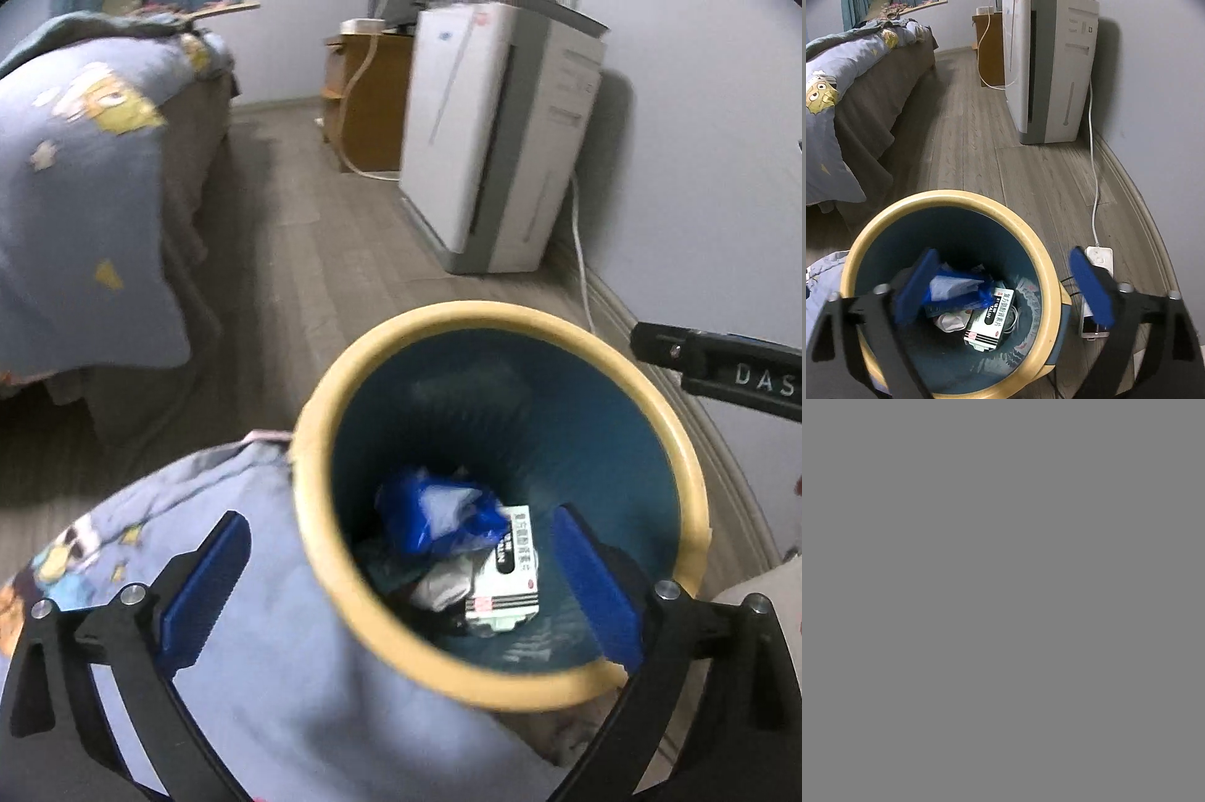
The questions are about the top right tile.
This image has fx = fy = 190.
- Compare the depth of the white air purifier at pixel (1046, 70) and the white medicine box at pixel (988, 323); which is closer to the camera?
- The nearer one is the white medicine box.
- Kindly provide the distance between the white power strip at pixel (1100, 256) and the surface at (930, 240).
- Close to 15.2 inches.
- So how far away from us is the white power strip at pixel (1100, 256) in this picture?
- About 16.3 inches from the camera.
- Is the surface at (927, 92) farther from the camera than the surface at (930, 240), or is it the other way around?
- I'd go with the surface at (927, 92).
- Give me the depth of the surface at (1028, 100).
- The depth is 21.7 inches.
